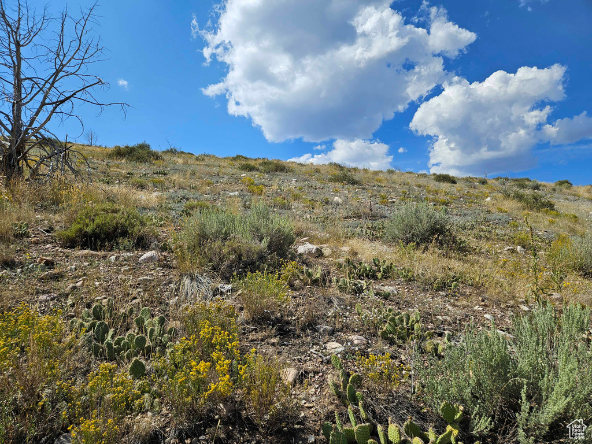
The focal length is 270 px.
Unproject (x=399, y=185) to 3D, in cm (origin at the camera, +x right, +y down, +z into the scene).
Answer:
(591, -207, 1553)

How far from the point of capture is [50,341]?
1.86 metres

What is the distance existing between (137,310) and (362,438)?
244 cm

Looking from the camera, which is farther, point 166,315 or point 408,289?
point 408,289

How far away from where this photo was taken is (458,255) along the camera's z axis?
5203mm

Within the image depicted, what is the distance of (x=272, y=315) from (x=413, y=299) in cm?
184

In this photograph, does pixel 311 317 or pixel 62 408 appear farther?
pixel 311 317

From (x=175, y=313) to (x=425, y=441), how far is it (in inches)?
92.7

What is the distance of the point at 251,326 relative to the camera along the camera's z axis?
2.75m

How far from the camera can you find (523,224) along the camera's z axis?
27.0 feet

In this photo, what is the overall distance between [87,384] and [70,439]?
0.41 m

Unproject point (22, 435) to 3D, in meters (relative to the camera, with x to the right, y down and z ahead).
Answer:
(-1.50, 1.17, 1.49)

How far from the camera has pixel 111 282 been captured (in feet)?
10.6

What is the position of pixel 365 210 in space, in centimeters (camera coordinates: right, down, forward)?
(215, -35, 837)

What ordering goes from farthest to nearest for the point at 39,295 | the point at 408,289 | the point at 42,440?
1. the point at 408,289
2. the point at 39,295
3. the point at 42,440

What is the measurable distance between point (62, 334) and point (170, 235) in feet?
8.67

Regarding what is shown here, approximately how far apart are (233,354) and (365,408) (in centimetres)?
104

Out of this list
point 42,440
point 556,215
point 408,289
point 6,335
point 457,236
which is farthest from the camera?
point 556,215

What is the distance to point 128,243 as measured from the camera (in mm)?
4055

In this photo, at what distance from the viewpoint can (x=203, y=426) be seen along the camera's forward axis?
1.70 m

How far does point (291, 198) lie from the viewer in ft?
30.7

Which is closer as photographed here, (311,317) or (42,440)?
(42,440)

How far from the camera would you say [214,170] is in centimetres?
1384
